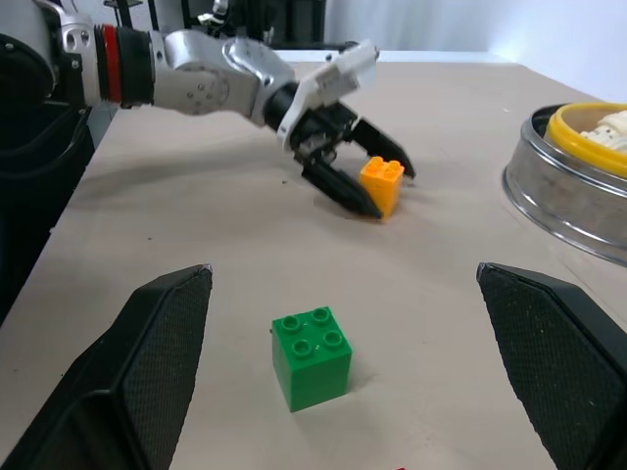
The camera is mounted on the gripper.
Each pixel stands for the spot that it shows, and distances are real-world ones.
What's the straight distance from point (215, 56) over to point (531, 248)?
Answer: approx. 0.299 m
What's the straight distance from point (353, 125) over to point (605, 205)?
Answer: approx. 0.215 m
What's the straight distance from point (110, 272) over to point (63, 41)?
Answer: approx. 0.166 m
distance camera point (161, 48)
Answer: approx. 0.304 m
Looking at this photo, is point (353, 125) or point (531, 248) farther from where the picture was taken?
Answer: point (353, 125)
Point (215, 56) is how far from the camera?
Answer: approx. 0.315 m
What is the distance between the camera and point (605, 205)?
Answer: approx. 0.296 m
